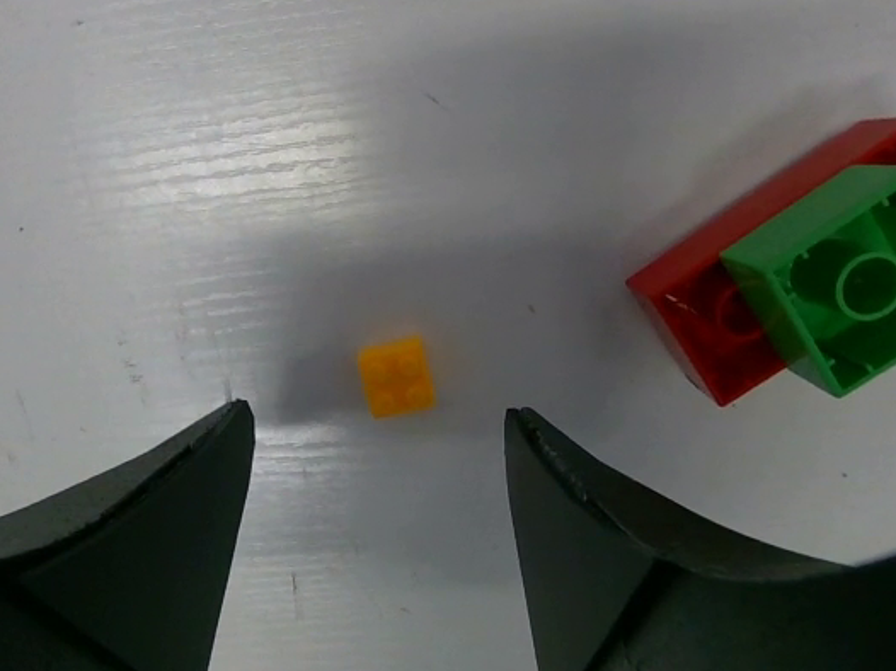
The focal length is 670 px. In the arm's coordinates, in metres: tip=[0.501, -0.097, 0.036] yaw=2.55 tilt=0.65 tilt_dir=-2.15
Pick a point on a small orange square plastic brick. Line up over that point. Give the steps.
Small orange square plastic brick: pixel (397, 377)
Where the gripper would land: (380, 395)
Gap right in the picture ≈ 0.003 m
Gap up in the picture ≈ 0.004 m
Picture right, in the arm's axes = (cos(yaw), sin(yaw)) = (cos(2.55), sin(2.55)) = (-0.830, 0.558)
Picture up, in the arm's axes = (-sin(yaw), cos(yaw)) = (-0.558, -0.830)
Move = gap right × picture right + gap up × picture up = 0.003 × (-0.830, 0.558) + 0.004 × (-0.558, -0.830) = (-0.005, -0.002) m
New position = tip + move = (0.501, -0.097) + (-0.005, -0.002) = (0.496, -0.099) m
Distance to move = √((-0.005)² + (-0.002)²) = 0.005 m
Lined up to begin with (within 0.02 m)? 0.005 < 0.02, so yes
